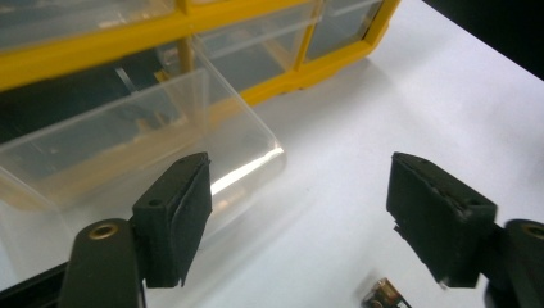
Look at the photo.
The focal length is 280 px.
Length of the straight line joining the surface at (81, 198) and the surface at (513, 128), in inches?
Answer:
18.8 inches.
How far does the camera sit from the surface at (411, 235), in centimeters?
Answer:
8.9 centimeters.
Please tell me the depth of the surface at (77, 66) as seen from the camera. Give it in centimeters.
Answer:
14.2 centimeters.
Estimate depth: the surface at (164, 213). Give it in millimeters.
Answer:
66 millimeters.
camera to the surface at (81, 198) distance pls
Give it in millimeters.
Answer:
203 millimeters.
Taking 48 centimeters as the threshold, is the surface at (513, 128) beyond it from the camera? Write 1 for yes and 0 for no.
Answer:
0
